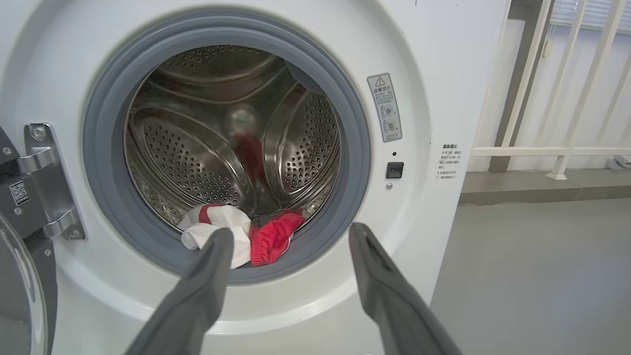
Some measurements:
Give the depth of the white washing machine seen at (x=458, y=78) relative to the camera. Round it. The camera is 33 cm from the white washing machine seen at (x=458, y=78).
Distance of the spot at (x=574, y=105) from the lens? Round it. 135 cm.
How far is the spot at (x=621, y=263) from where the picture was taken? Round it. The camera is 95 cm from the spot at (x=621, y=263).
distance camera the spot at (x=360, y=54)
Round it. That's 31 cm.
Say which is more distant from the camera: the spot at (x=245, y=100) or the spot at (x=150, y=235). The spot at (x=245, y=100).
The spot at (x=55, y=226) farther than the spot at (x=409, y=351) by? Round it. Depth difference is 22 cm.
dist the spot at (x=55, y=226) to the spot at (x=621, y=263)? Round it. ~144 cm
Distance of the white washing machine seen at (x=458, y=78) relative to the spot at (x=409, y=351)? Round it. approx 34 cm
